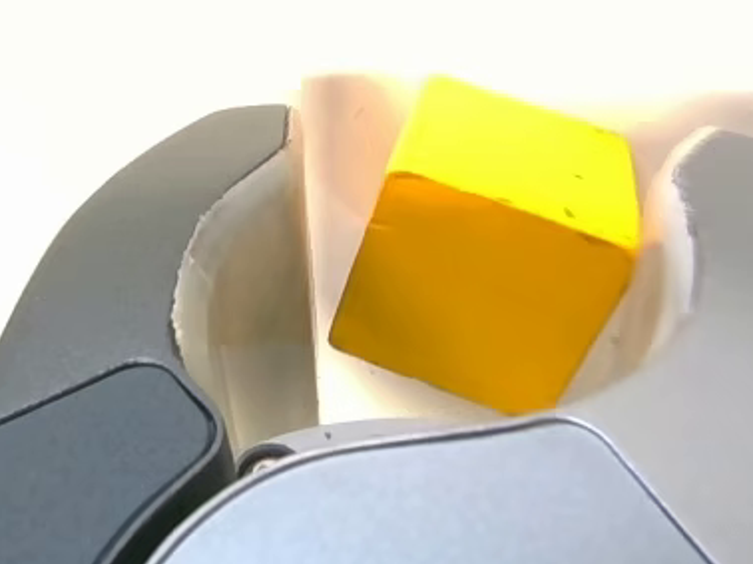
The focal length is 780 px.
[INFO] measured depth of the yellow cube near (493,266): 11.8 cm
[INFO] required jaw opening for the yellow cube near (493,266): 3.8 cm
